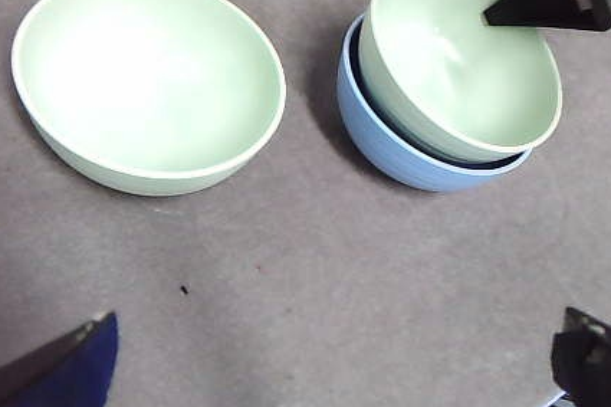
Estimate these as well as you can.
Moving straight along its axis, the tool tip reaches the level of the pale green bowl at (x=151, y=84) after 28.4 centimeters.
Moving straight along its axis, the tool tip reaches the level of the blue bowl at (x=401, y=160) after 25.5 centimeters.
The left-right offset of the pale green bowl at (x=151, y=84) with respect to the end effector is 11.5 centimeters left.
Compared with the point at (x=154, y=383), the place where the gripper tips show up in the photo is higher.
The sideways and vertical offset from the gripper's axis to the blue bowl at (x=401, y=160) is 3.7 centimeters right and 4.1 centimeters down.
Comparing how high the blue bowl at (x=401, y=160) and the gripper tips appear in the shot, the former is higher.
